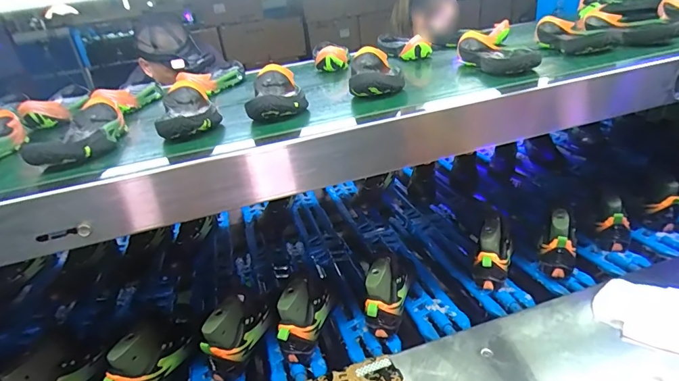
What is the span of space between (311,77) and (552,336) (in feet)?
2.343

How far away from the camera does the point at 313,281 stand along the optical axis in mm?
754

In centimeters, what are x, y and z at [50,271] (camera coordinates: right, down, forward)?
(-78.2, 22.0, 108.9)

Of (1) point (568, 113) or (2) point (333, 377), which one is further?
(1) point (568, 113)

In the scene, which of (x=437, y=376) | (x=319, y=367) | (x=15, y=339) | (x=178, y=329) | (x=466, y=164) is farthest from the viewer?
(x=466, y=164)

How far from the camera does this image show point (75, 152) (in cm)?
54.6

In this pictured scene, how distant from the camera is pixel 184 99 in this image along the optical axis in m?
0.751

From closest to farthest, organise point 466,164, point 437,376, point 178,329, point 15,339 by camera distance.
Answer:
1. point 437,376
2. point 178,329
3. point 15,339
4. point 466,164

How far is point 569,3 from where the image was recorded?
1.492 meters

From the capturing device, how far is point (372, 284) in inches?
27.49

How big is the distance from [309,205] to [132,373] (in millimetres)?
700

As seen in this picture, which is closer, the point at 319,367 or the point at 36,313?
the point at 319,367

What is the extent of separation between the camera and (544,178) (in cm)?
125.0

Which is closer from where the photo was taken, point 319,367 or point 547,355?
point 547,355

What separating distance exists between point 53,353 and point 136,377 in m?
0.150

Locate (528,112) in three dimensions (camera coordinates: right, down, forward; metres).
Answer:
(0.447, -0.185, 0.953)

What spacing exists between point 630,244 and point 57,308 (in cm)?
131.6

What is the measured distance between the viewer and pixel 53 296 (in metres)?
0.963

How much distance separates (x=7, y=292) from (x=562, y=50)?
1420mm

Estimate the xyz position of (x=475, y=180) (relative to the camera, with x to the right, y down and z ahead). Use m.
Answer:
(0.415, -0.032, 1.228)

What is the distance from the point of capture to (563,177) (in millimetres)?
1380

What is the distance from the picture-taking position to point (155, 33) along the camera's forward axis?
1230 mm

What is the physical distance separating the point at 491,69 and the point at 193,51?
3.115 ft
